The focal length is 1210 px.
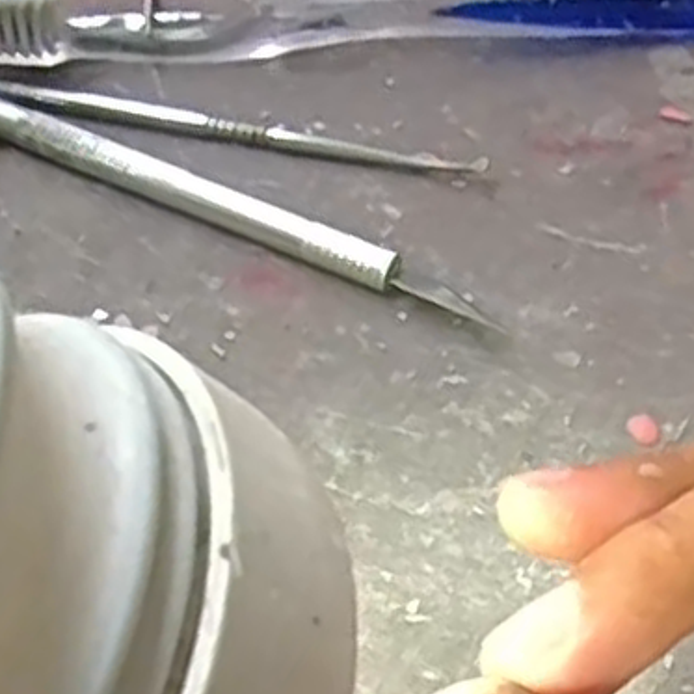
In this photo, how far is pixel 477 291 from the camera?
0.784ft

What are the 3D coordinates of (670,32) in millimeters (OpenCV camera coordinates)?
(75, -73, 281)

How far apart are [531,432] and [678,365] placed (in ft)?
0.107

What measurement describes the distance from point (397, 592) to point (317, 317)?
0.199 ft

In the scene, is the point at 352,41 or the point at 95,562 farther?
the point at 352,41

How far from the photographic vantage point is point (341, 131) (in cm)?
26.8

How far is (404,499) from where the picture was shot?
8.26 inches

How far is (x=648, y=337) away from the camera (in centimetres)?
23.0

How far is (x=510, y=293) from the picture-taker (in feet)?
0.782

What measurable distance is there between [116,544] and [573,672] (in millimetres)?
68

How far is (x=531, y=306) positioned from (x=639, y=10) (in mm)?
88

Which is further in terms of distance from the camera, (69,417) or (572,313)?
(572,313)

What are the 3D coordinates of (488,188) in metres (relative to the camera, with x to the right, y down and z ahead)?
(0.030, -0.033, 0.255)

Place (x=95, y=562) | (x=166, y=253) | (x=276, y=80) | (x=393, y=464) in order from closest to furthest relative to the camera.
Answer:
(x=95, y=562) → (x=393, y=464) → (x=166, y=253) → (x=276, y=80)

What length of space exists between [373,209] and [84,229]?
0.059 metres

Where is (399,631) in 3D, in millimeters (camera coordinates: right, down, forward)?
(8, 46, 195)

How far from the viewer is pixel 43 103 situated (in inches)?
10.66

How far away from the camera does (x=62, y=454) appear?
3.07 inches

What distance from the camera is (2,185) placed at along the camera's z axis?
26.0 cm

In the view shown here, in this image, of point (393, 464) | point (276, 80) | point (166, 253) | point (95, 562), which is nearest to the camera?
point (95, 562)

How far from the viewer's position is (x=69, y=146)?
0.257 meters
